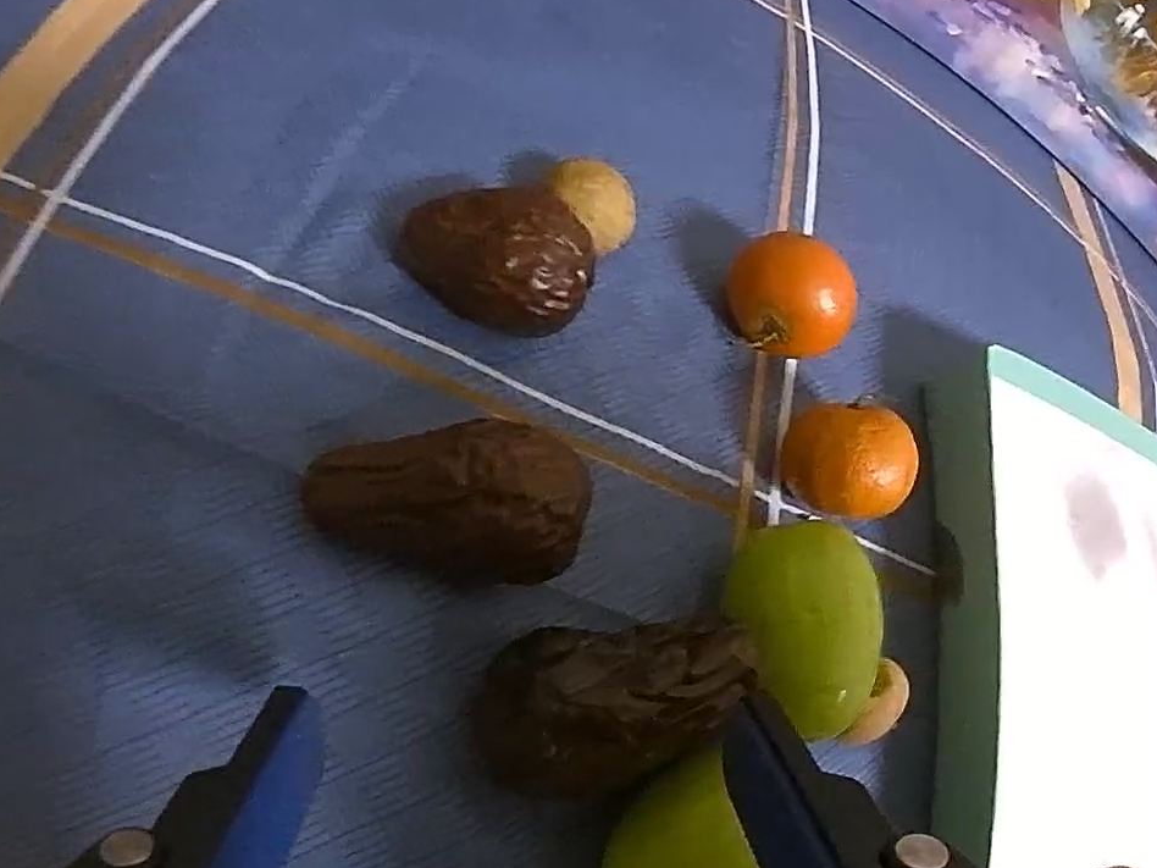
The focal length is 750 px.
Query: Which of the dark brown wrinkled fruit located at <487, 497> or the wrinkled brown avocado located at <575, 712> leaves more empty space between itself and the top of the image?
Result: the wrinkled brown avocado
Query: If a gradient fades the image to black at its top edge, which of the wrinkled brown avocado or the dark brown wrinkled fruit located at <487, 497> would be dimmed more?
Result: the dark brown wrinkled fruit
